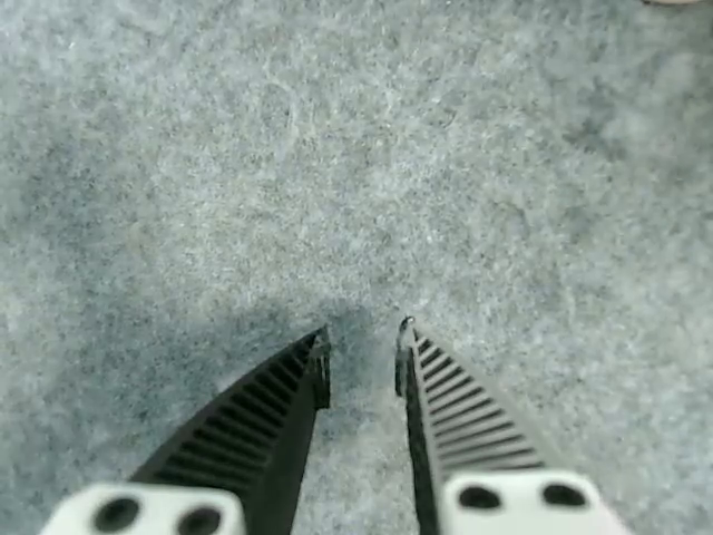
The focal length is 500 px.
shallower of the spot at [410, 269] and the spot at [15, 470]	the spot at [410, 269]
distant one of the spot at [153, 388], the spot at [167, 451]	the spot at [153, 388]
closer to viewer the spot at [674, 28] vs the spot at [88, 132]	the spot at [674, 28]
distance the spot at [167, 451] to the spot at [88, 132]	11.3 cm
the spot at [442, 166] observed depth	13.4 cm
